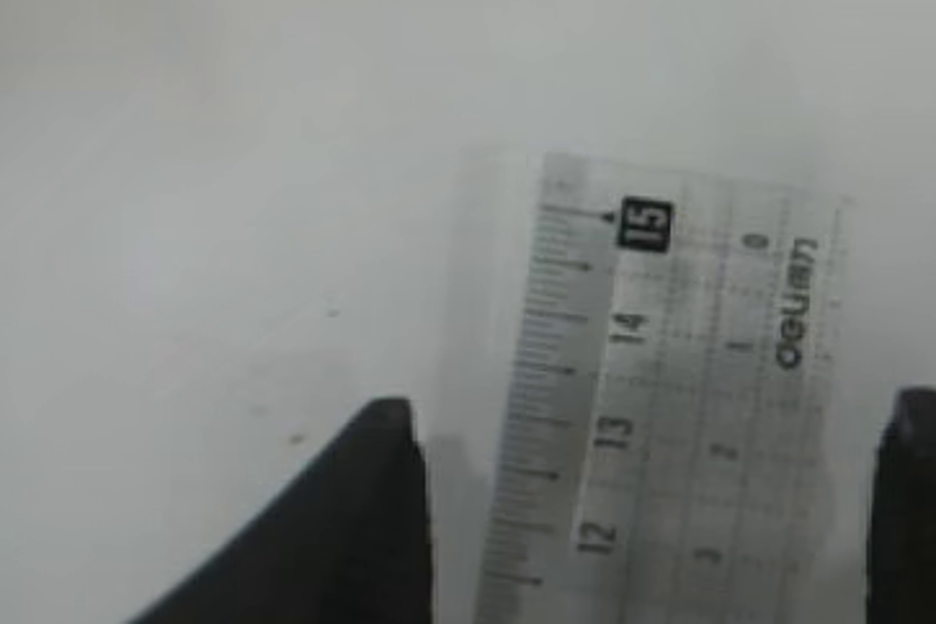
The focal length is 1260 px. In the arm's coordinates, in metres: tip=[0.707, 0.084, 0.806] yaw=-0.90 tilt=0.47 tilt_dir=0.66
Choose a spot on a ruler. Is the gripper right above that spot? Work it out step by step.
Ruler: pixel (663, 475)
Where the gripper would land: (641, 415)
Error right in the image ≈ 0.001 m
Error up in the image ≈ -0.006 m
Image right, in the arm's axes = (cos(yaw), sin(yaw)) = (cos(-0.90), sin(-0.90)) = (0.622, -0.783)
Image up, in the arm's axes = (-sin(yaw), cos(yaw)) = (0.783, 0.622)
Move = error right × image right + error up × image up = 0.001 × (0.622, -0.783) + (-0.006) × (0.783, 0.622) = (-0.004, -0.005) m
Goal = tip + move = (0.707, 0.084) + (-0.004, -0.005) = (0.703, 0.079) m
Length of the move = √((-0.004)² + (-0.005)²) = 0.006 m
Lined up (within 0.02 m)? 0.006 < 0.02, so yes
